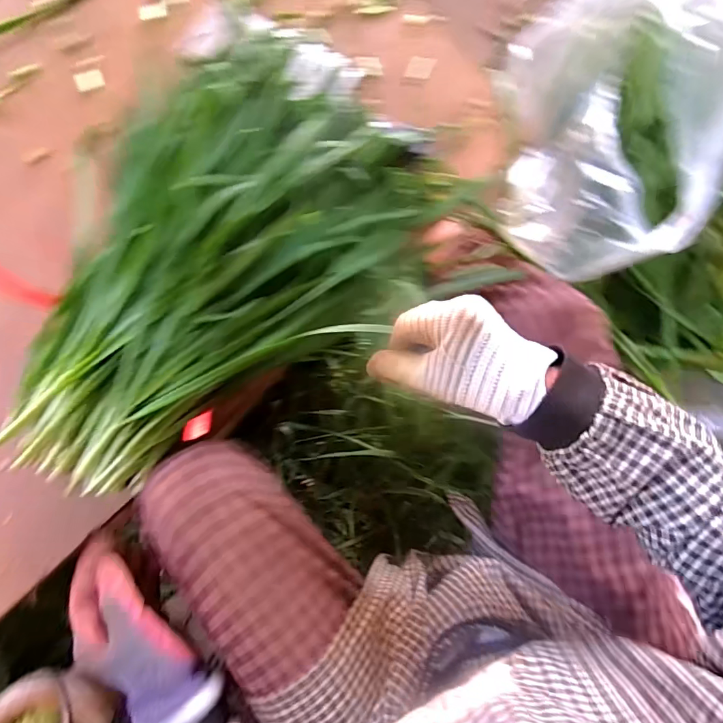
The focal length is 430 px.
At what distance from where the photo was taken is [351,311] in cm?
41.3

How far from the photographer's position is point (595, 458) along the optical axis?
267 mm

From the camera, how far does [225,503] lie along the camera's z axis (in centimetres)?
33.7

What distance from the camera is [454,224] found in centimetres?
41.2

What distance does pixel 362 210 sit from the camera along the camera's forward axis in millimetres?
381

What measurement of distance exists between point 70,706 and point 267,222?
1.637 feet

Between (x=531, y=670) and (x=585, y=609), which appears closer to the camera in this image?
(x=531, y=670)

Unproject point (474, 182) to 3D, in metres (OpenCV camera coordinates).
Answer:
(0.104, -0.163, 0.415)

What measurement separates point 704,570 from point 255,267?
14.74 inches

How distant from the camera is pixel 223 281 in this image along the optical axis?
0.354 metres

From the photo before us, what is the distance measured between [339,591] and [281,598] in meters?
0.065

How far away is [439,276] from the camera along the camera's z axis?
1.418 feet

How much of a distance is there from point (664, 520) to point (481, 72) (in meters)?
0.423

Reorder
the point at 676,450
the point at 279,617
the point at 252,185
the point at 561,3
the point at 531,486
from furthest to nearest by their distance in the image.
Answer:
the point at 561,3, the point at 531,486, the point at 252,185, the point at 279,617, the point at 676,450

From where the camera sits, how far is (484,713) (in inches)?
8.47

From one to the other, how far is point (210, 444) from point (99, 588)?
13.8 cm

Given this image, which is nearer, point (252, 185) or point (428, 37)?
point (252, 185)

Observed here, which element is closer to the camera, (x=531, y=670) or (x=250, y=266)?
(x=531, y=670)

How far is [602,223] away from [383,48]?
27.0 centimetres

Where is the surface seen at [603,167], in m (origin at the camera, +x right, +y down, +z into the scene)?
(0.213, -0.169, 0.400)

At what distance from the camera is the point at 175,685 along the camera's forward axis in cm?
31.0

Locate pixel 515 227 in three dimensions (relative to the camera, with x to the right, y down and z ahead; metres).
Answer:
(0.164, -0.141, 0.476)

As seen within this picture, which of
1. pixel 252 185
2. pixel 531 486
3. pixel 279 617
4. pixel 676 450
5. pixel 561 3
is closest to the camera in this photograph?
pixel 676 450
